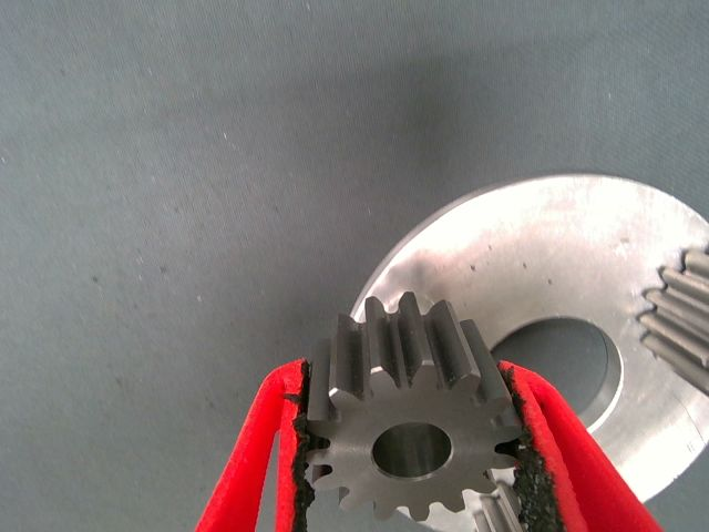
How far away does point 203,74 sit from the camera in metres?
0.11

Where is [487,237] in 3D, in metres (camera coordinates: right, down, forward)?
(0.037, -0.010, 0.127)

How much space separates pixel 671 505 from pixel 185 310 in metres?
0.21

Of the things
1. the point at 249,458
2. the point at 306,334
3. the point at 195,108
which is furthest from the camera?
the point at 306,334

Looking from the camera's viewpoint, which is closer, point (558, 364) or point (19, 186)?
point (19, 186)

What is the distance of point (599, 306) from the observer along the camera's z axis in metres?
0.14

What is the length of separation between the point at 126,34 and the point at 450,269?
107 millimetres

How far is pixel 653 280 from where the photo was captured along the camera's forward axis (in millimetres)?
135

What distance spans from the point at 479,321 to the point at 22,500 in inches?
6.66

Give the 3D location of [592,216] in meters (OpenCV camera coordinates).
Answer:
(0.068, -0.016, 0.127)

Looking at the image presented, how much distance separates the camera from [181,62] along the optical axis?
0.11m

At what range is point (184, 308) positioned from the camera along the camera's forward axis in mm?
134

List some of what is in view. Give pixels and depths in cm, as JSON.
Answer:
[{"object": "plate", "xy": [531, 255], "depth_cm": 13.0}, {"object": "smaller gear", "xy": [413, 431], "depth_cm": 8.9}]

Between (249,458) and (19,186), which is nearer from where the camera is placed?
(249,458)

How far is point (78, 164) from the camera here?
0.387ft

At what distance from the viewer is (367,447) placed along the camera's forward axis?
0.08 m

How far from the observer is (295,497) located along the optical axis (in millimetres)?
69

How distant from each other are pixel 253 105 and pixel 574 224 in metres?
0.10
